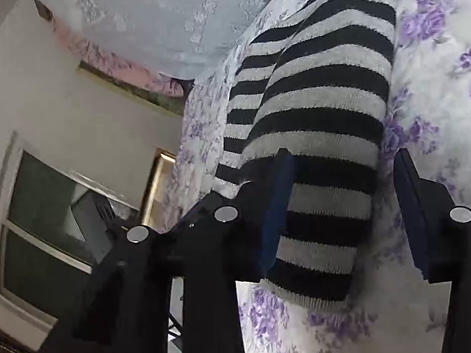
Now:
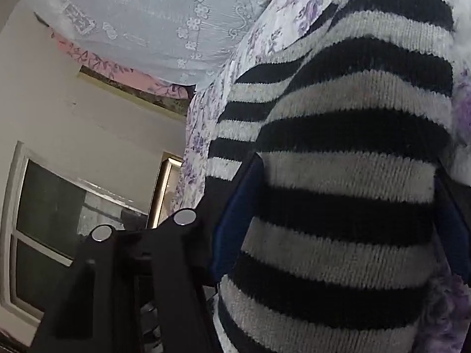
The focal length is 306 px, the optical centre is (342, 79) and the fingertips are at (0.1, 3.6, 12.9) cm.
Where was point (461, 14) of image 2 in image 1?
out of view
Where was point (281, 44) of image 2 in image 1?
[286, 17]
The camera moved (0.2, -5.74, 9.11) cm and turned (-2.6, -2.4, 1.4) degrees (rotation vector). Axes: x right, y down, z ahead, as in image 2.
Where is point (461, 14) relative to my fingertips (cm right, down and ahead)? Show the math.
In image 1: out of view, so can't triangulate
Depth by eye ≈ 11.9 cm
Right of the camera ≈ 5.0 cm
Down from the camera ≈ -2.7 cm
From the fingertips = (right, down, depth) - fingertips = (5.0, -2.7, 11.9) - (0.1, 3.6, 12.9) = (4.9, -6.3, -1.0) cm
Between the fingers? no
